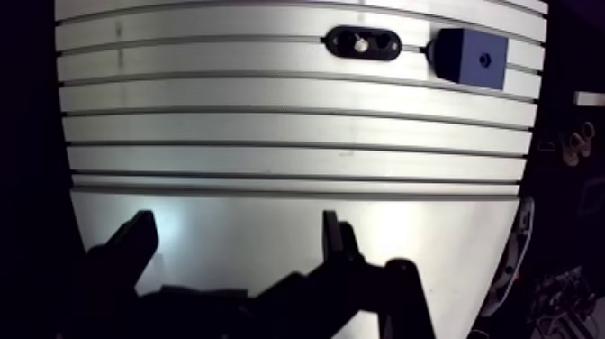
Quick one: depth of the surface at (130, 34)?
approximately 42.0 cm
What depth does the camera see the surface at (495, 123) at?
approximately 49.7 cm
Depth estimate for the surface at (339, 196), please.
approximately 52.2 cm
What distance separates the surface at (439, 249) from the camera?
approximately 56.6 cm
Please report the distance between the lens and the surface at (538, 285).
approximately 182.0 cm
